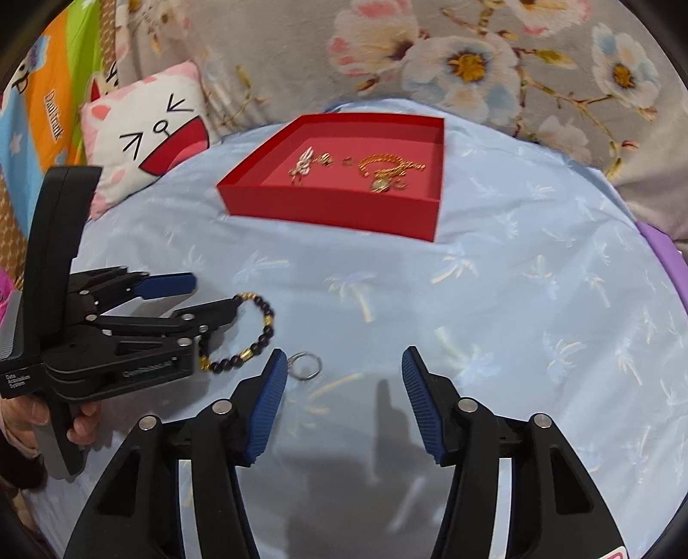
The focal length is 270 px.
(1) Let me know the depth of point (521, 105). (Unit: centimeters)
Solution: around 31.1 cm
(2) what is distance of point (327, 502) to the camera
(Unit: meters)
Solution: around 0.104 m
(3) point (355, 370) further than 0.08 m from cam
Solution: yes
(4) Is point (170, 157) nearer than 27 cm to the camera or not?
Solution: no
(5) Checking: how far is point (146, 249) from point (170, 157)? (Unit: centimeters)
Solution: around 33.5 cm
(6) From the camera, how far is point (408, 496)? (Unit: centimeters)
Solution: around 10.2 cm
